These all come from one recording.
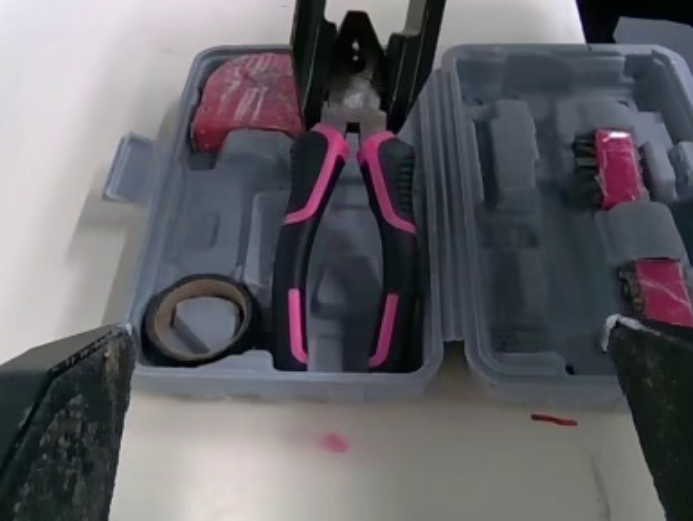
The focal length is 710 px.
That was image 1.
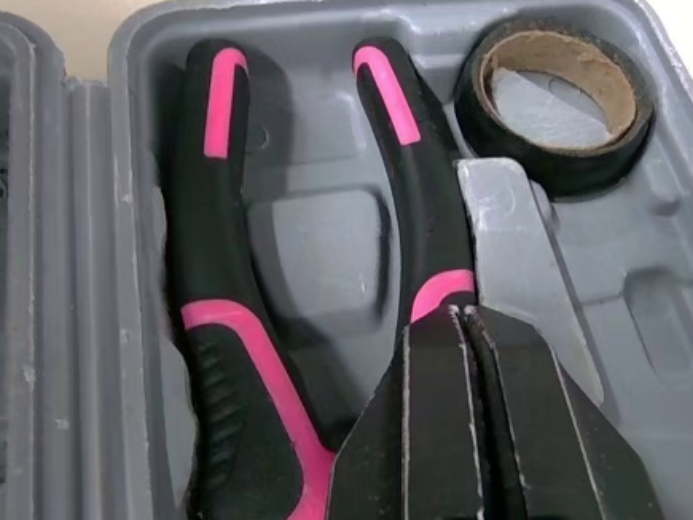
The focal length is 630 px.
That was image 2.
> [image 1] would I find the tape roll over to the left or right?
Left
